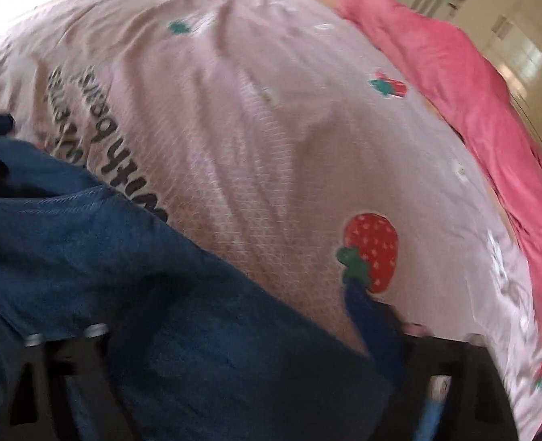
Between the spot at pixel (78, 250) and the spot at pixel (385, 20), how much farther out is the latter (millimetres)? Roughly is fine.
~284 millimetres
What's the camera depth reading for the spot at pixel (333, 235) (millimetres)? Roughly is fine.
~160 millimetres
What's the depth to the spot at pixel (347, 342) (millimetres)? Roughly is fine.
~135 millimetres
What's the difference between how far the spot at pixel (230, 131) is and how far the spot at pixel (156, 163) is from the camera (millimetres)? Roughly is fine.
~25 millimetres
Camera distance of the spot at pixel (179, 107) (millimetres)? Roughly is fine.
~160 millimetres
